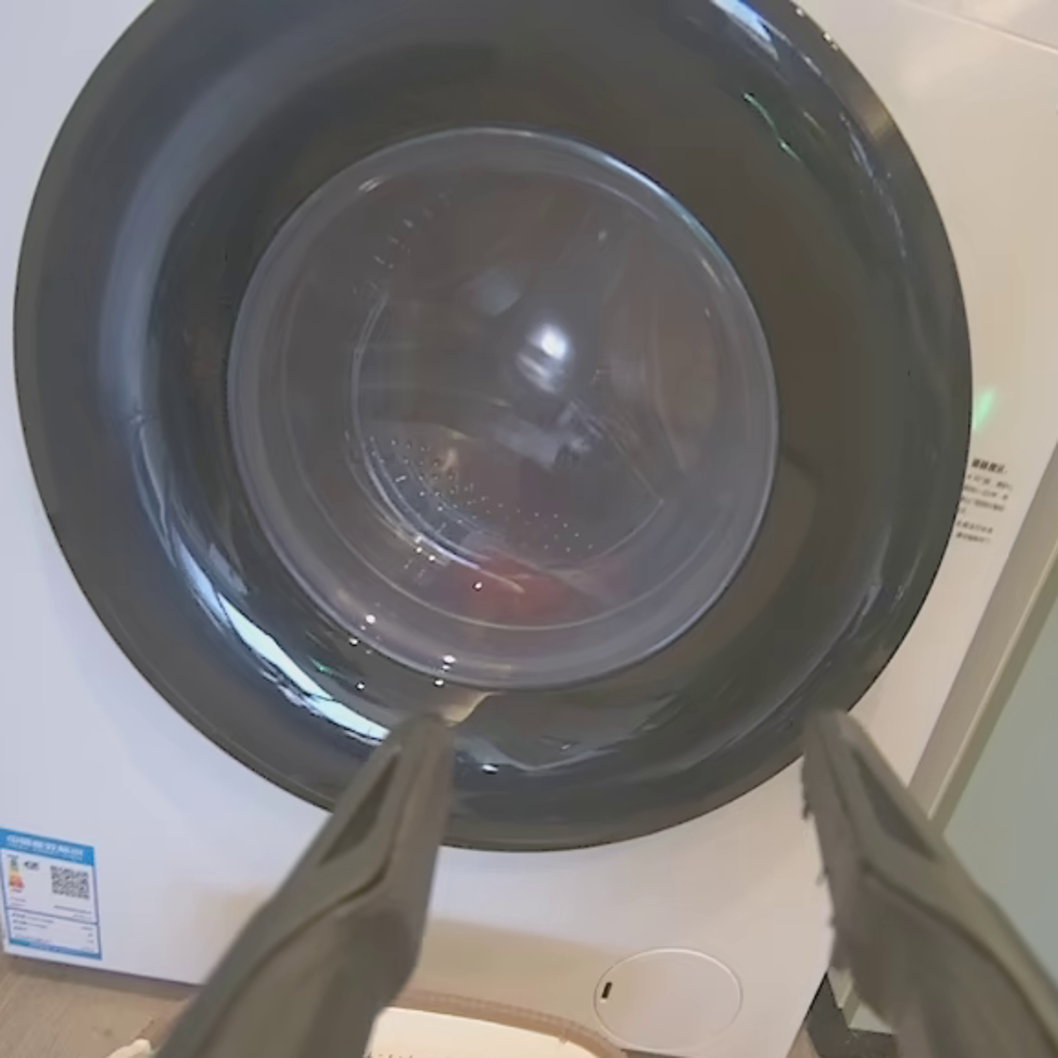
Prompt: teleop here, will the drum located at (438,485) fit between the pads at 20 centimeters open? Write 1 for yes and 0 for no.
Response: 0

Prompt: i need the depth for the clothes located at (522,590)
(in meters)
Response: 0.562 meters

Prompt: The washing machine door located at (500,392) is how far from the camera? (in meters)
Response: 0.517 meters

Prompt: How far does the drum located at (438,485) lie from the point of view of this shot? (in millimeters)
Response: 543 millimeters

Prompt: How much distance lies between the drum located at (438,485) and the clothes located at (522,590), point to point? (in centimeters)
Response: 8.1 centimeters

